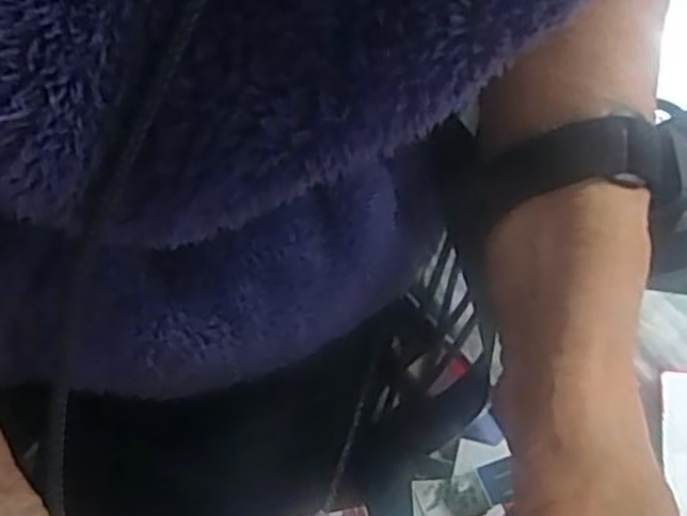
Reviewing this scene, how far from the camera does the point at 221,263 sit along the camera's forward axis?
0.993ft

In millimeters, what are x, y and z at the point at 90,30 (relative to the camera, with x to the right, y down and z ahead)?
(-51, -44, 161)

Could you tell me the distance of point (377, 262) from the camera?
339mm

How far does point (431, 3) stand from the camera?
0.165 meters

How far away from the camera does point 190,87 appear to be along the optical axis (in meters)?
0.183

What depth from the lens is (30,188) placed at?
181 mm

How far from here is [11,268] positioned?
0.285m

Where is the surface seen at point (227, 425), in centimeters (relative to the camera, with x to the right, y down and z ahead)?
(-5.9, 8.5, 38.1)

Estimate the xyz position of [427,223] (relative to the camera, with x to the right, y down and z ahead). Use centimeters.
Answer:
(3.6, -1.3, 37.1)

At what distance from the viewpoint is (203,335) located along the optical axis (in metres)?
0.304

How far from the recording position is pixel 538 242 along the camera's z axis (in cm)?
30.2

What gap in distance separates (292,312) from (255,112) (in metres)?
0.149

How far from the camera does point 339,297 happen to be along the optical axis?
13.02 inches
